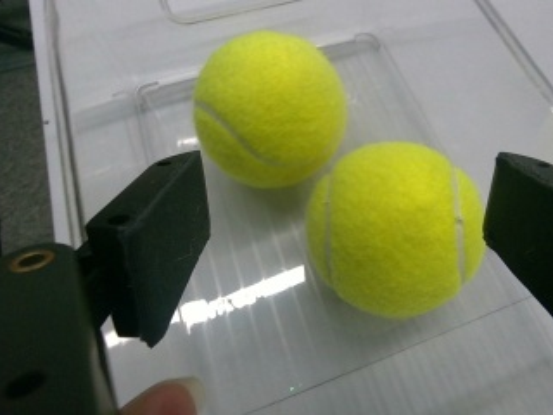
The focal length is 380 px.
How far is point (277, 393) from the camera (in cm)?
15.2
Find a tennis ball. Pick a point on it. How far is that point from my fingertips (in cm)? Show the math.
Where the fingertips would meet: at (339, 191), depth ≈ 10.8 cm
Tennis ball: at (268, 92), depth ≈ 13.9 cm
Forward = object depth - fingertip depth = 13.9 - 10.8 = 3.1 cm
Right of the fingertips ≈ -2.5 cm
Down from the fingertips ≈ -3.8 cm
Total distance = √(forward² + right² + down²) = √(3.1² + (-2.5)² + (-3.8)²) = 5.5 cm
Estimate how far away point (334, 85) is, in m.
0.155
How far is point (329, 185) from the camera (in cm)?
13.5
